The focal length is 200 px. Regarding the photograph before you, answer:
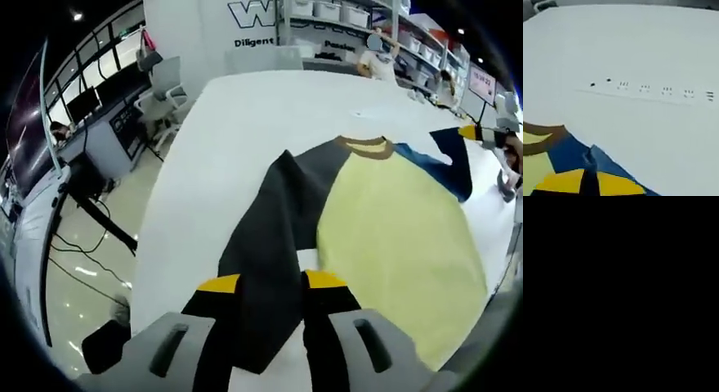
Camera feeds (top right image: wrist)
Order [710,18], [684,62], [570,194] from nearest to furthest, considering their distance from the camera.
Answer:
[570,194]
[684,62]
[710,18]

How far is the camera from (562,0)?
1.77 metres

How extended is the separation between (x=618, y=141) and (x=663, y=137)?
66 millimetres

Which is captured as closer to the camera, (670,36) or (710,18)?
(670,36)

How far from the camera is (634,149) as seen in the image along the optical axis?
0.906ft

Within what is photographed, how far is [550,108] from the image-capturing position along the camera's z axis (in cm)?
34.2

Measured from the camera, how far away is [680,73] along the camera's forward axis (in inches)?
16.12

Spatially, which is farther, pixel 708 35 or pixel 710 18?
pixel 710 18

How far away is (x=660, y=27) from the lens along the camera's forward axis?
23.89 inches

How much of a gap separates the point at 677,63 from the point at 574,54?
255 mm

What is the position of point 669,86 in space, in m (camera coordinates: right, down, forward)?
(0.093, -0.021, 0.379)

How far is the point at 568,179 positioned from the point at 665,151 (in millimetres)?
198

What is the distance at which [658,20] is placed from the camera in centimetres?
66.3

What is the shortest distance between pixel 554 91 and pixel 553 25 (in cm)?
42.5

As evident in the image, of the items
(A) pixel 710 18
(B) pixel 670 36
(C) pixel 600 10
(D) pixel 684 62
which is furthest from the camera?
(C) pixel 600 10

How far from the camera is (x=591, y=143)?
0.938 ft

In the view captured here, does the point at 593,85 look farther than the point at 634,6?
No

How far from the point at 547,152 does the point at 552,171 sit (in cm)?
3.3

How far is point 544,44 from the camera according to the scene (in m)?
0.56

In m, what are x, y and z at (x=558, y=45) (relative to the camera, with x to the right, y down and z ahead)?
(-0.177, -0.152, 0.544)

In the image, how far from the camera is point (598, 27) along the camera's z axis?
0.63 m

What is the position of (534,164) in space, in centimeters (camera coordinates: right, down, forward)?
(-11.5, 9.5, 25.0)

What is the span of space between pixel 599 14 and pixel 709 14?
45.4 centimetres
